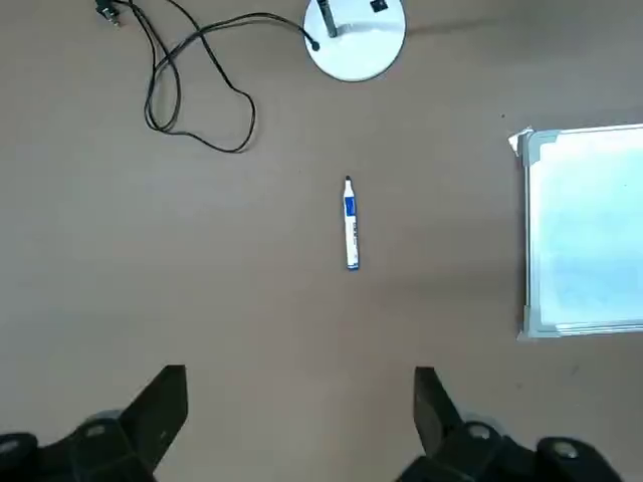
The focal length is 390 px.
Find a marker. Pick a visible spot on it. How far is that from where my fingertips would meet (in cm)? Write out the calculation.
Where the fingertips would meet: pixel (302, 373), depth ~ 15.6 cm
Marker: pixel (352, 223), depth ~ 56.5 cm
Forward = object depth - fingertip depth = 56.5 - 15.6 = 40.9 cm
Right of the fingertips ~ 5.0 cm
Down from the fingertips ~ -8.4 cm
Distance = sqrt(forward**2 + right**2 + down**2) = sqrt(40.9**2 + 5.0**2 + (-8.4)**2) = 42.1 cm
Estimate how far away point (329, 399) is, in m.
0.61
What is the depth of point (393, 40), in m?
0.53
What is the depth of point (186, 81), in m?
0.56
